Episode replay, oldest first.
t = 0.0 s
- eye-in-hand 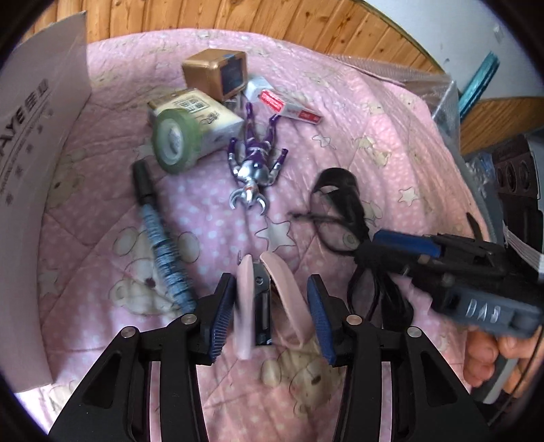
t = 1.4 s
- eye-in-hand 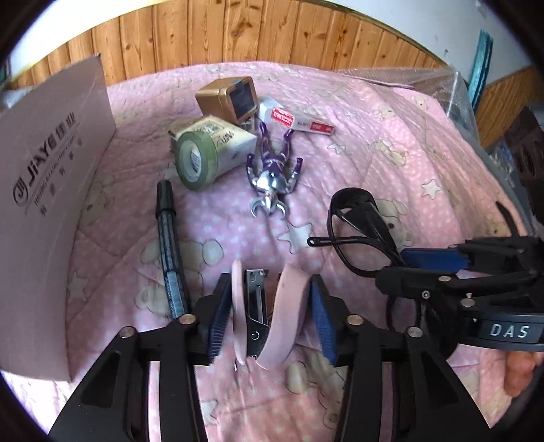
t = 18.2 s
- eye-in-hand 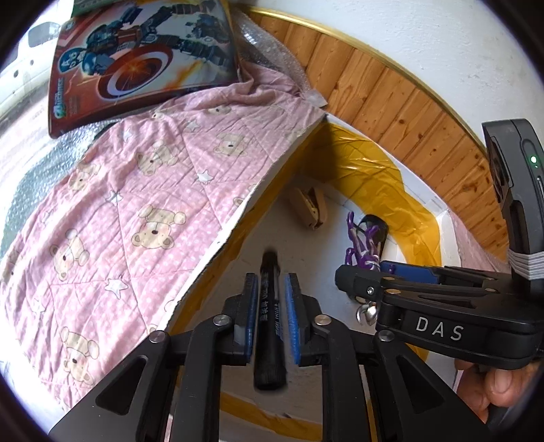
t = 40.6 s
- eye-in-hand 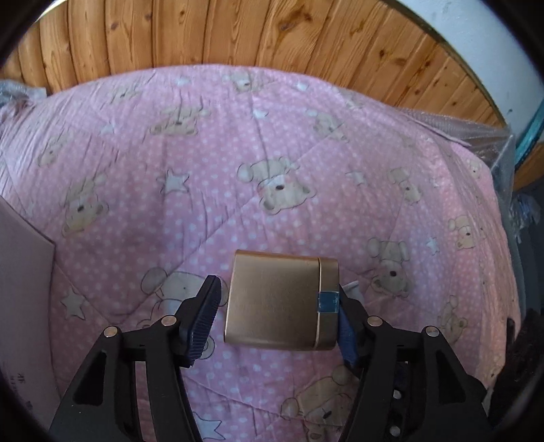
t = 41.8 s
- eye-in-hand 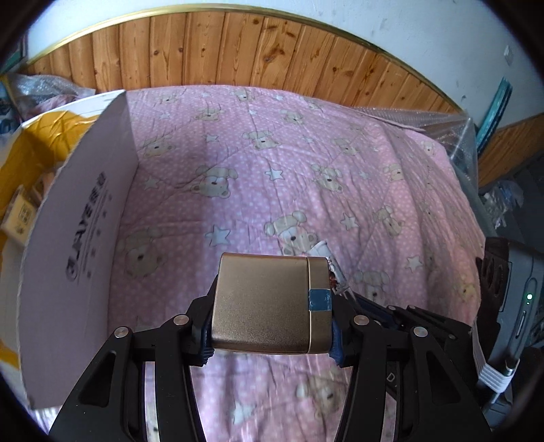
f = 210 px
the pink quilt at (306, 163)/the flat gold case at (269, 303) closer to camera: The flat gold case
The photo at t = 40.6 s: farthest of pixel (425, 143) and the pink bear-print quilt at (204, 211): Pixel (425, 143)
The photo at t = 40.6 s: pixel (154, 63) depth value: 23.9 cm
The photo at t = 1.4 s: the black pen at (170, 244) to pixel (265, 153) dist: 11.3 cm
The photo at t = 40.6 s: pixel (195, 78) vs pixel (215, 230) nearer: Pixel (215, 230)
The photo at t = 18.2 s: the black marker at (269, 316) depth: 10.3 cm
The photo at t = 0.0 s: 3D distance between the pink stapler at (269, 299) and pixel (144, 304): 7.3 cm
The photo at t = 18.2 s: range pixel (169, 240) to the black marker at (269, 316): 15.9 cm
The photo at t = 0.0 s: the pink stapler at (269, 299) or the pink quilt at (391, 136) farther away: The pink quilt
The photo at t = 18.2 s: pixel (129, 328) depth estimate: 15.3 cm
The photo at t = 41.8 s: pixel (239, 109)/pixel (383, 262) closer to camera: Pixel (383, 262)
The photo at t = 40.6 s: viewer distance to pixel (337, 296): 9.1 cm
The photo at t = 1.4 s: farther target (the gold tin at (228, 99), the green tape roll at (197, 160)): The gold tin
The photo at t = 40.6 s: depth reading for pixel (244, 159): 18.0 cm
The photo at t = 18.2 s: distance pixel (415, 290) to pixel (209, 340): 9.3 cm
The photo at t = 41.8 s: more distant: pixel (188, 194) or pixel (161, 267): Pixel (188, 194)
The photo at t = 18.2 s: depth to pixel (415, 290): 7.9 cm
